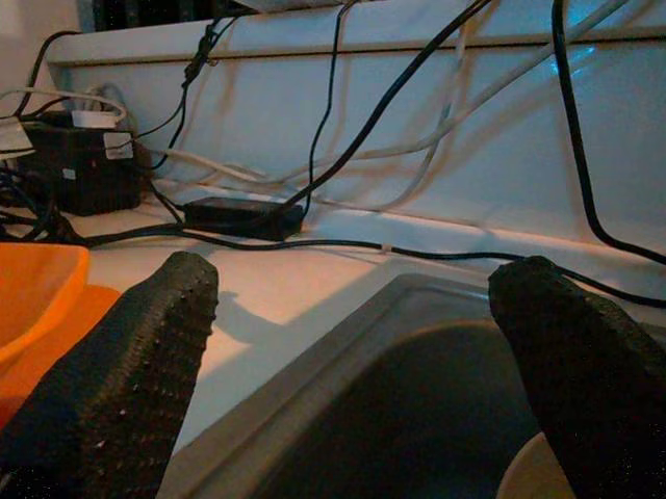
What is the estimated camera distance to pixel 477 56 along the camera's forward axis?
349mm

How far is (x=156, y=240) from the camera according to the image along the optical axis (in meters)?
0.439

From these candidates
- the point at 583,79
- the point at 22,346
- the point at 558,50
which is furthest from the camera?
the point at 583,79

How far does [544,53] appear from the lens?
0.280 m

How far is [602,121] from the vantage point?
320mm

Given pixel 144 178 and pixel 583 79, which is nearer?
pixel 583 79

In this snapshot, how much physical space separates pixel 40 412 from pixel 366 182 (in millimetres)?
404

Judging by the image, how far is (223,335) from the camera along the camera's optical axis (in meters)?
0.265

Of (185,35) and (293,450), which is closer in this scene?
(293,450)

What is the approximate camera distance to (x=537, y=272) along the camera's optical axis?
0.290 ft

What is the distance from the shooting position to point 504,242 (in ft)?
1.251

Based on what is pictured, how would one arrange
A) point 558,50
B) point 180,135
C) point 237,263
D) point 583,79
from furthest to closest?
point 180,135, point 237,263, point 583,79, point 558,50

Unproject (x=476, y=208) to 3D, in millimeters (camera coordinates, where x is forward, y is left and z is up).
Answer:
(393, -134, 31)

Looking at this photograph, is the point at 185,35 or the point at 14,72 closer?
the point at 185,35

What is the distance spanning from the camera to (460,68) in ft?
1.175

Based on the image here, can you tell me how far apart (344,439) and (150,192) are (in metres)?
0.465

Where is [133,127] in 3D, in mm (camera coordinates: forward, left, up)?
(606, 290, 166)

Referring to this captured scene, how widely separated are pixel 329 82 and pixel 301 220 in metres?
0.147

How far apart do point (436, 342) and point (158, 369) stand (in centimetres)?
25.0

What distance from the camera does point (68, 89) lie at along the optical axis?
66.9 centimetres

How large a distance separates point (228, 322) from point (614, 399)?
246 mm

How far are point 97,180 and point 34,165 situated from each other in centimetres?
8.0

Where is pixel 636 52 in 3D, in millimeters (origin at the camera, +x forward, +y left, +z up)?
(300, -216, 135)
